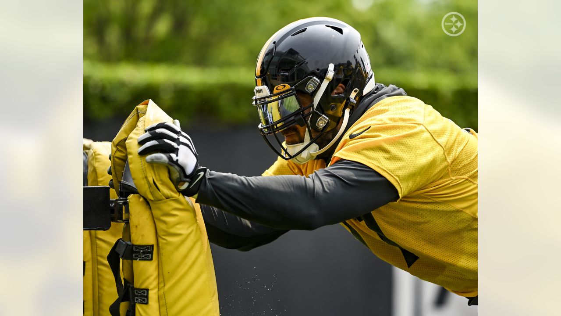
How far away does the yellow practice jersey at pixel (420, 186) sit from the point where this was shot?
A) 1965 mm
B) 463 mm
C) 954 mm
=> A) 1965 mm
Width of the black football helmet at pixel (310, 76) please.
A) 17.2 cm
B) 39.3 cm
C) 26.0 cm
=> C) 26.0 cm
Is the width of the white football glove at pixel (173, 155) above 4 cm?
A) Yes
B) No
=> A) Yes
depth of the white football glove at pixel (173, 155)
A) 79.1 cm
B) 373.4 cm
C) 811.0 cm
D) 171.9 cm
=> D) 171.9 cm
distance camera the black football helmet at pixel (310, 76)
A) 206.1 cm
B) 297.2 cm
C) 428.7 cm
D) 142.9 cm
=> A) 206.1 cm
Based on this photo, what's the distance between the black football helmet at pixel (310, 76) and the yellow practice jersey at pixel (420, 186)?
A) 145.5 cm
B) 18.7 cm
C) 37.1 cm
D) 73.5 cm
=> C) 37.1 cm
